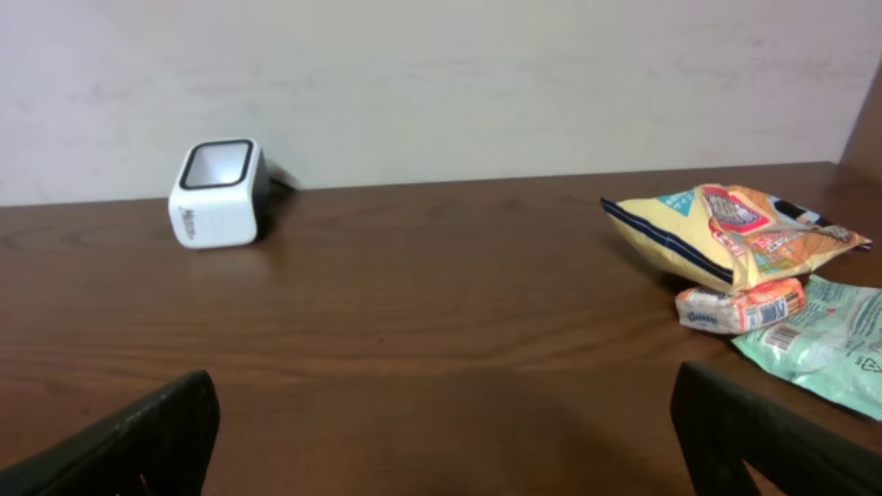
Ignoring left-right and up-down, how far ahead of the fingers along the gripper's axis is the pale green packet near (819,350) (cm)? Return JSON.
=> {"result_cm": 17.1}
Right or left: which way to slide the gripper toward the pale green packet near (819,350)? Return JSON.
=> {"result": "right"}
